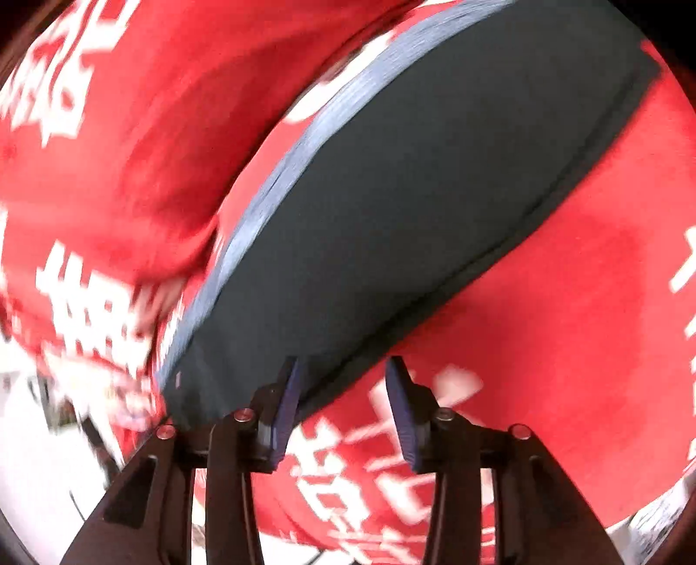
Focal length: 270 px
What's the distance from my viewpoint to the spot at pixel 119,361 in cm? Just the number.
Answer: 47.9
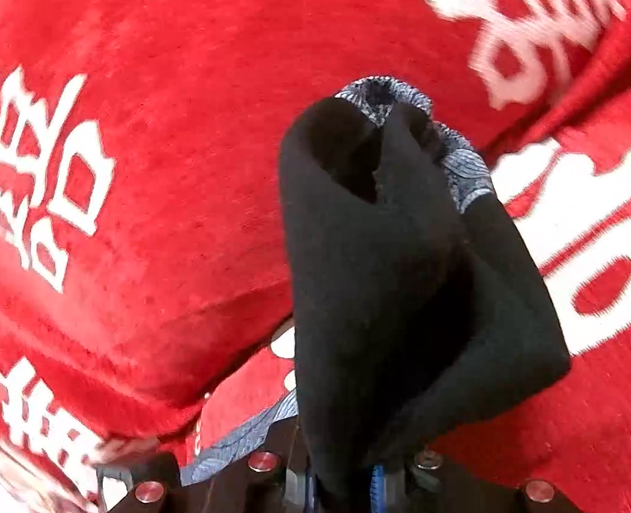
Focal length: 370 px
What's the distance from my viewpoint to the spot at pixel 338,64 in cm? Just the number.
Answer: 20.3
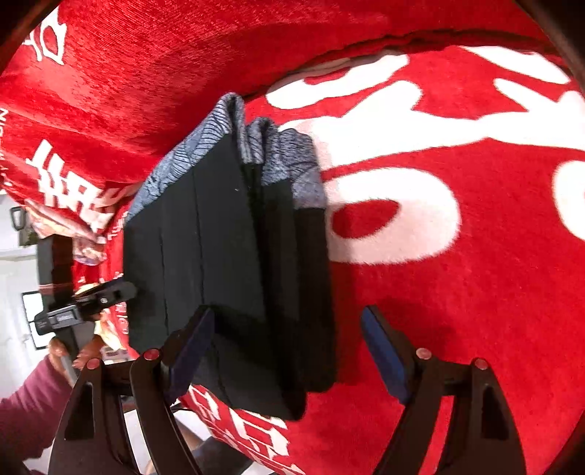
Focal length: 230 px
What's the distance from my viewpoint to the spot at pixel 350,300 in cm? Just the number.
Answer: 14.8
